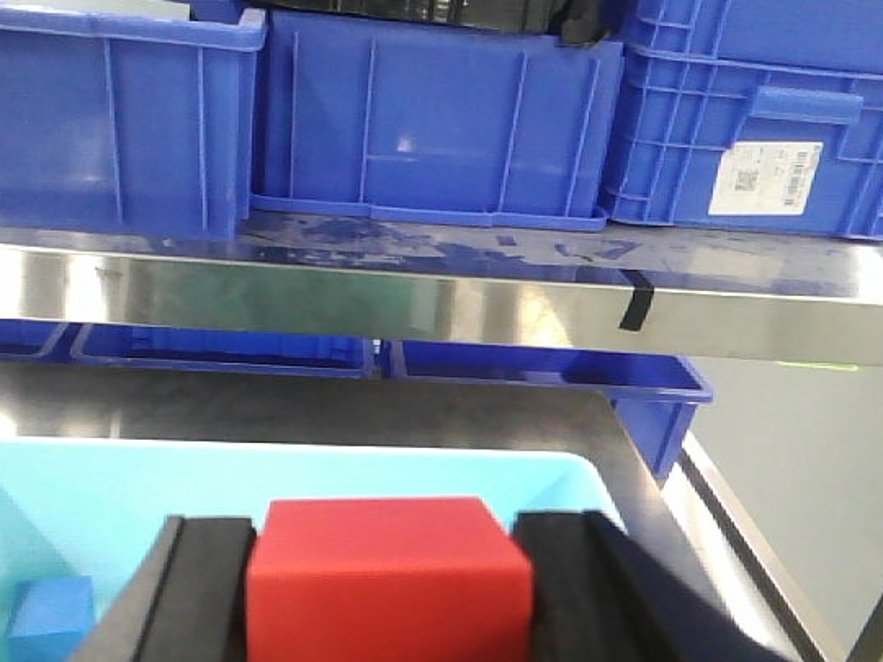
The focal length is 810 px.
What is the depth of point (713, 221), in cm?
83.0
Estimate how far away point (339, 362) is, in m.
1.454
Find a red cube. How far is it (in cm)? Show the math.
Position in the image: (389, 607)
Edges: (249, 632), (528, 632)
Apparent size = 528 − 249 = 279 px
True size ≈ 3.2 cm
Depth = focal length × true size ÷ apparent size = 810 × 3.2 ÷ 279 = 9.3 cm
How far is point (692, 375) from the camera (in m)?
1.175
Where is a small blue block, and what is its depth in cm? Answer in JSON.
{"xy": [51, 620], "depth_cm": 38.6}
